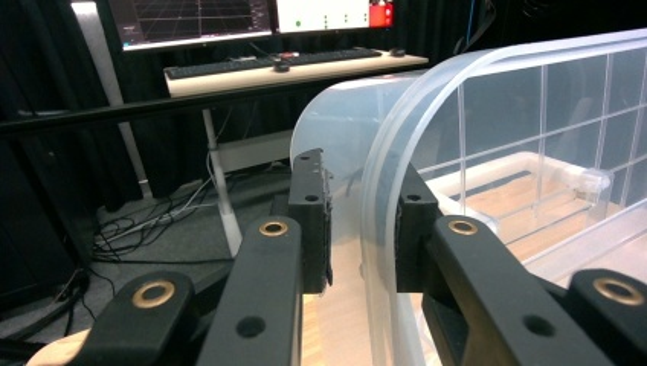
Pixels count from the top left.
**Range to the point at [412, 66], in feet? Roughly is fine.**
Looks like 4 feet.

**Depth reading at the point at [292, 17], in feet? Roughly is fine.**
Estimated at 5 feet.

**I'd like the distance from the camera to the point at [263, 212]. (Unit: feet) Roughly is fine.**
Around 6 feet.

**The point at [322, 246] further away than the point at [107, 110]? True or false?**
False.

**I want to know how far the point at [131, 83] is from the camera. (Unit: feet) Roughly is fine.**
5 feet, roughly.

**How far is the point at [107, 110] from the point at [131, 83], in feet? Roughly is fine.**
Looks like 3 feet.

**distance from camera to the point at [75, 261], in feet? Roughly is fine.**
It's about 4 feet away.

